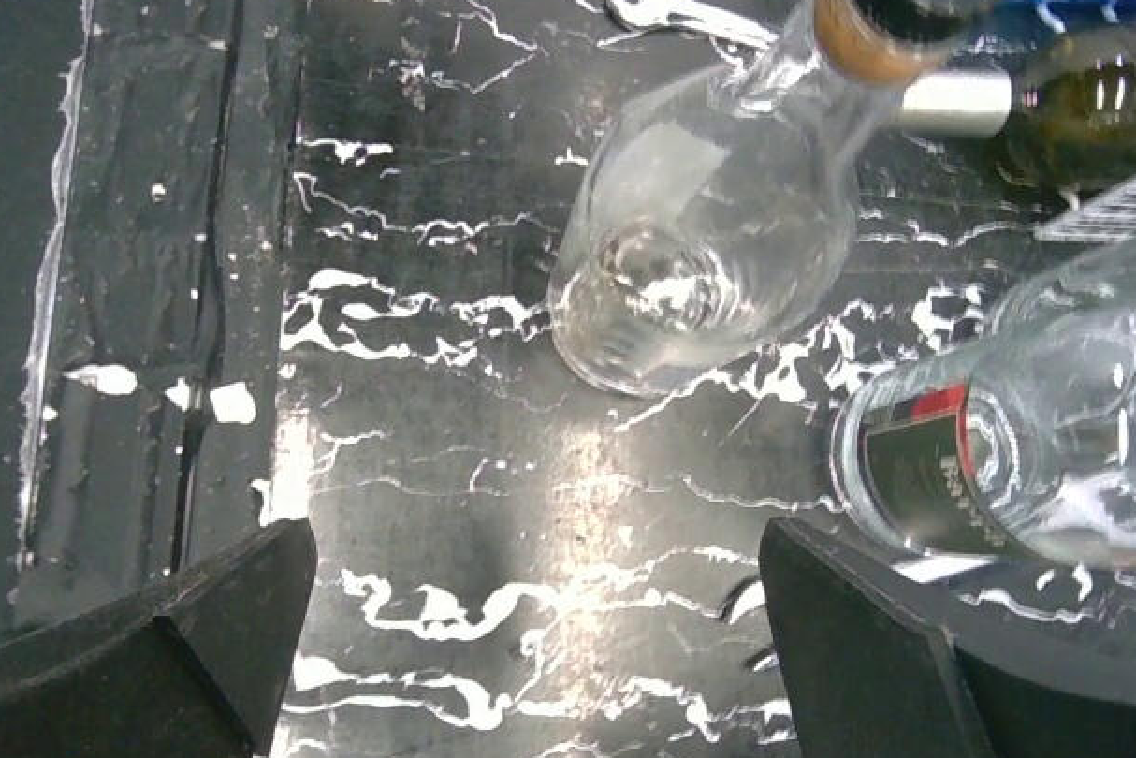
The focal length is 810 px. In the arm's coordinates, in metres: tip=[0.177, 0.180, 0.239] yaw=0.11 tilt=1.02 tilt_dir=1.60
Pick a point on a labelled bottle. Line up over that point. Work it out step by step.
Labelled bottle: at (1088, 440)
Spot straight below the gripper: (473, 539)
Offset right in the picture ≈ 0.183 m
Offset up in the picture ≈ 0.028 m
Picture right, in the arm's axes = (cos(yaw), sin(yaw)) = (cos(0.11), sin(0.11)) = (0.994, 0.110)
Picture up, in the arm's axes = (-sin(yaw), cos(yaw)) = (-0.110, 0.994)
Move = offset right * picture right + offset up * picture up = 0.183 * (0.994, 0.110) + 0.028 * (-0.110, 0.994) = (0.179, 0.048) m
Goal = tip + move = (0.177, 0.180) + (0.179, 0.048) = (0.356, 0.228) m
Distance to move = sqrt(0.179^2 + 0.048^2) = 0.185 m
Lined up to begin with (within 0.02 m)? 0.185 >= 0.02, so no
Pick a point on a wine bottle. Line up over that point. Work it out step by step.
Wine bottle: at (1125, 92)
Spot straight below the gripper: (473, 539)
Offset right in the picture ≈ 0.284 m
Offset up in the picture ≈ 0.195 m
Picture right, in the arm's axes = (cos(yaw), sin(yaw)) = (cos(0.11), sin(0.11)) = (0.994, 0.110)
Picture up, in the arm's axes = (-sin(yaw), cos(yaw)) = (-0.110, 0.994)
Move = offset right * picture right + offset up * picture up = 0.284 * (0.994, 0.110) + 0.195 * (-0.110, 0.994) = (0.261, 0.225) m
Goal = tip + move = (0.177, 0.180) + (0.261, 0.225) = (0.438, 0.405) m
Distance to move = sqrt(0.261^2 + 0.225^2) = 0.345 m
Lined up to begin with (within 0.02 m)? 0.345 >= 0.02, so no
